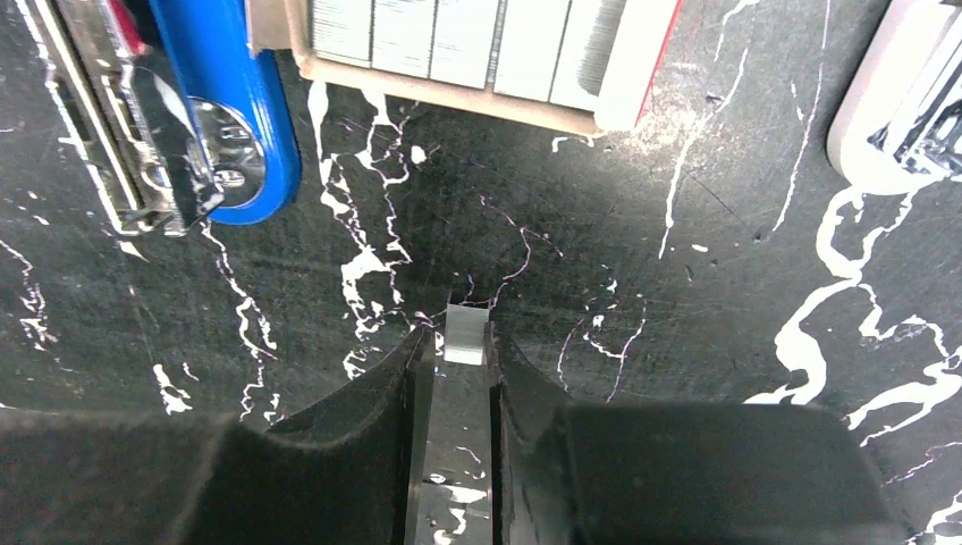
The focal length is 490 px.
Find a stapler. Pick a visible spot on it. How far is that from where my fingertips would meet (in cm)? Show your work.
Where the fingertips would meet: pixel (455, 336), depth ~ 14.9 cm
Stapler: pixel (168, 97), depth ~ 9.5 cm
Ahead = object depth - fingertip depth = 9.5 - 14.9 = -5.4 cm
Right of the fingertips ~ -5.3 cm
Down from the fingertips ~ -5.3 cm
Distance = sqrt(ahead**2 + right**2 + down**2) = sqrt((-5.4)**2 + (-5.3)**2 + (-5.3)**2) = 9.2 cm
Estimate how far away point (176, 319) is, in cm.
16.6
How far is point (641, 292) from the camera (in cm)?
14.4
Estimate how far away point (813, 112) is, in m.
0.111
